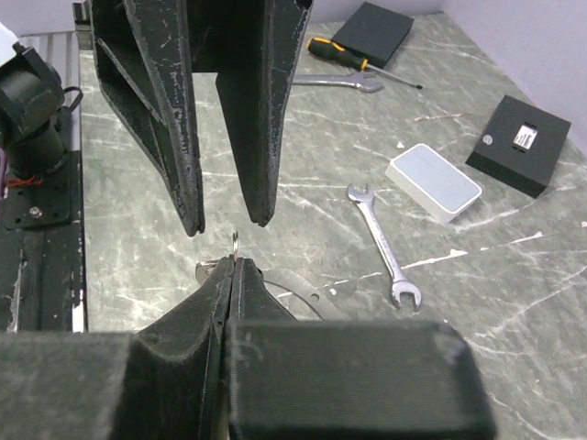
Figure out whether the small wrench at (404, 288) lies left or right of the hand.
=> Right
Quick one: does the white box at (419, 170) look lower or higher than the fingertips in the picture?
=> Higher
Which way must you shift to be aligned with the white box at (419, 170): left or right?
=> Right
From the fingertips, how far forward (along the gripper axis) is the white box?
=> 29.7 cm
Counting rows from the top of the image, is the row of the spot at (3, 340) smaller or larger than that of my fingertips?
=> Larger
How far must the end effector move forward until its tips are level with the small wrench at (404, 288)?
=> 14.0 cm
